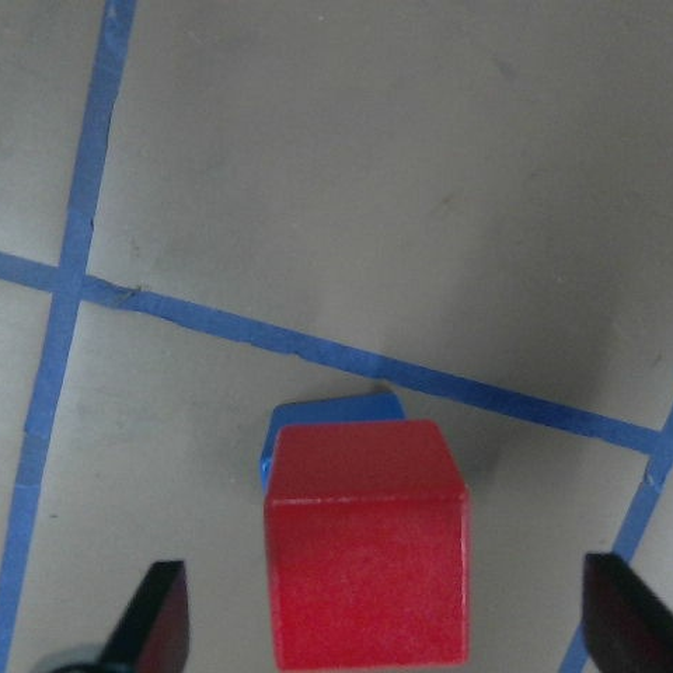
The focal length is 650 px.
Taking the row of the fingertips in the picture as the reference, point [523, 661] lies below it.
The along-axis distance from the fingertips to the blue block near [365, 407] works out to 3 inches.
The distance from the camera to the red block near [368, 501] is 6 inches.
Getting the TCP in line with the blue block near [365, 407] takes 0 inches to the left and 1 inch up.
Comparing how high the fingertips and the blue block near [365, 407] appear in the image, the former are lower.
